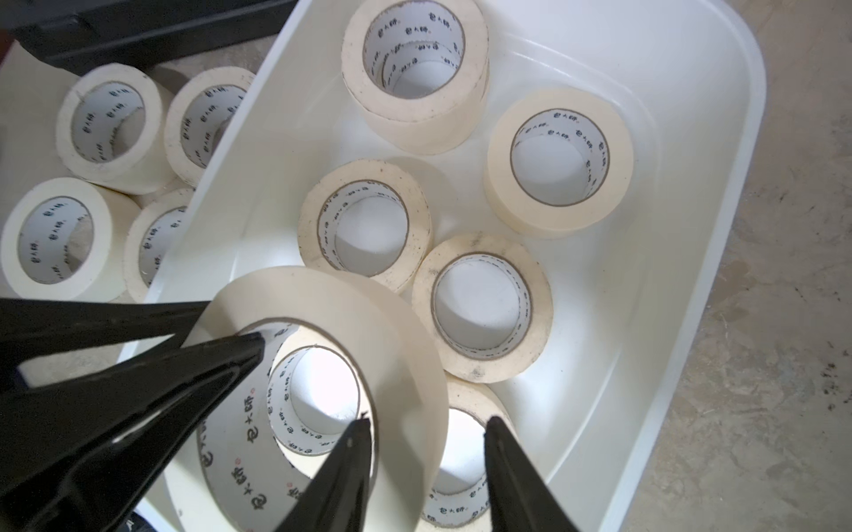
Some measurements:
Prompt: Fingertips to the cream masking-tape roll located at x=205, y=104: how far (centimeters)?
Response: 36.0cm in a straight line.

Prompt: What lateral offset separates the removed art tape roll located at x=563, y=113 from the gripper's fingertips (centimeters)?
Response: Close to 11.7cm to the right.

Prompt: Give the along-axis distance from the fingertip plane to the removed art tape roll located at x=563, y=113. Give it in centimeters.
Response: Approximately 22.2cm.

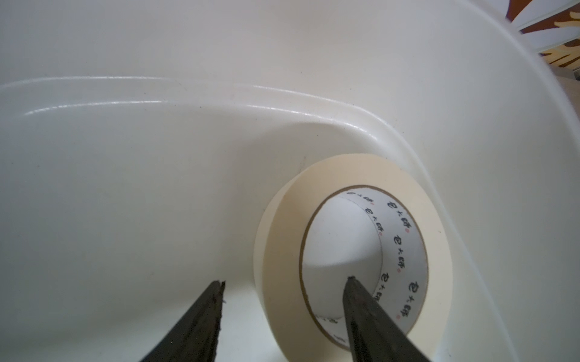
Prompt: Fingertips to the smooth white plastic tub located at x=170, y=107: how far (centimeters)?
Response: 11.9cm in a straight line.

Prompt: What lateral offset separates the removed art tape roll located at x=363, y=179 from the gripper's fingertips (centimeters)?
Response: Close to 4.5cm to the right.

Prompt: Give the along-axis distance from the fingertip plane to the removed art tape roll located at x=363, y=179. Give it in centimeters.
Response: Approximately 4.5cm.

